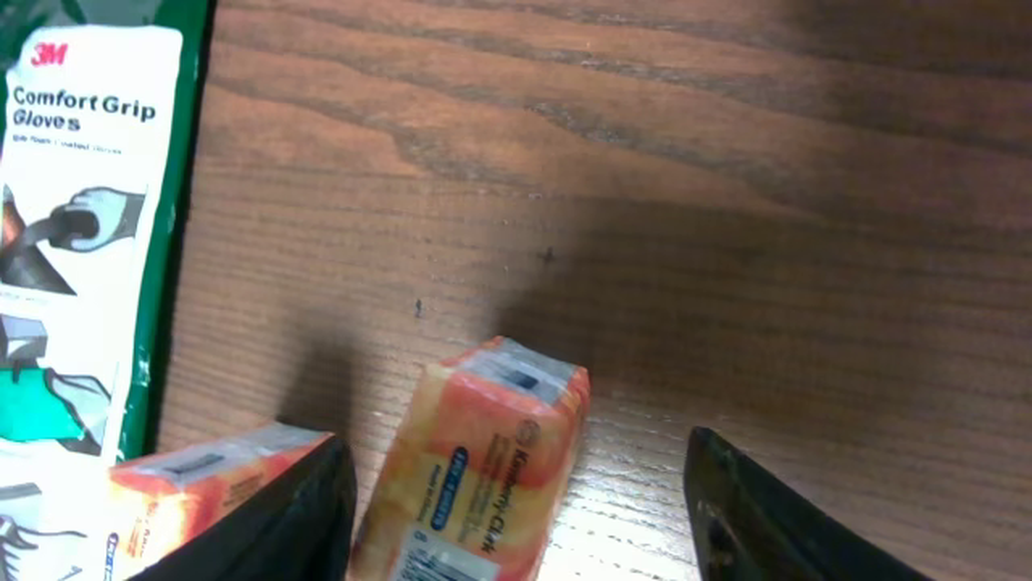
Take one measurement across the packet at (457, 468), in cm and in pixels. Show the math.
True size ≈ 2.7 cm
Endpoints: (392, 446), (557, 503)
Size in pixels = sqrt((557 - 392)^2 + (503 - 446)^2) = 175 px
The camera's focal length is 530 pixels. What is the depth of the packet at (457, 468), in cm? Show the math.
Depth = focal length * true size / size in pixels = 530 * 2.7 / 175 = 8.2 cm
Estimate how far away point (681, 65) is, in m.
0.126
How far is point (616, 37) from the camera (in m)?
0.130
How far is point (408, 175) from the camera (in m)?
0.145
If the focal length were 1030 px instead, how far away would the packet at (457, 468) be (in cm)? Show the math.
Depth = focal length * true size / size in pixels = 1030 * 2.7 / 175 = 15.9 cm
